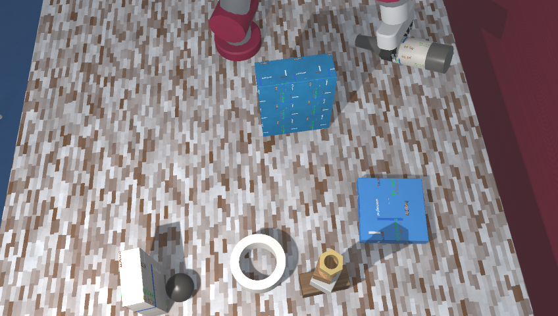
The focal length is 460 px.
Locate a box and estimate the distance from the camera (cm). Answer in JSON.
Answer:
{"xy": [142, 283], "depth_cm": 78.8}

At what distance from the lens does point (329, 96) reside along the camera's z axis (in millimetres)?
970

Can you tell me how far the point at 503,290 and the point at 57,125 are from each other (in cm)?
106.8

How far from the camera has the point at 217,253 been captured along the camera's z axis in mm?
979

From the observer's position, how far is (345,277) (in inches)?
35.64

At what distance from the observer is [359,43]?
1070 millimetres

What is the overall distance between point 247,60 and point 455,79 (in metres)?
0.526

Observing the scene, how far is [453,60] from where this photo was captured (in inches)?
46.22

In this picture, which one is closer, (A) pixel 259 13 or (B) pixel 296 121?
(B) pixel 296 121

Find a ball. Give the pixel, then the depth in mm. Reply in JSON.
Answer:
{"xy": [179, 287], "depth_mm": 895}

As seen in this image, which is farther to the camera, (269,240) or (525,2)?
(525,2)

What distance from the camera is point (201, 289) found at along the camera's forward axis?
3.107 ft

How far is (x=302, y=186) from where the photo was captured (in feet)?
3.406

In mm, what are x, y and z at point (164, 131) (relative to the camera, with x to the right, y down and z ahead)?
(-274, -64, 1104)

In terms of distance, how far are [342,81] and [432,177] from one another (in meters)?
0.321

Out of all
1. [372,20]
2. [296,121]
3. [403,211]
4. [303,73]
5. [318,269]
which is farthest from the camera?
[372,20]

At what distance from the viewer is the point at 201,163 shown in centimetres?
106.7

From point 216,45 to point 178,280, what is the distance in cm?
59.1

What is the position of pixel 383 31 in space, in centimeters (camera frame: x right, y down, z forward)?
(21.7, -26.1, 95.0)
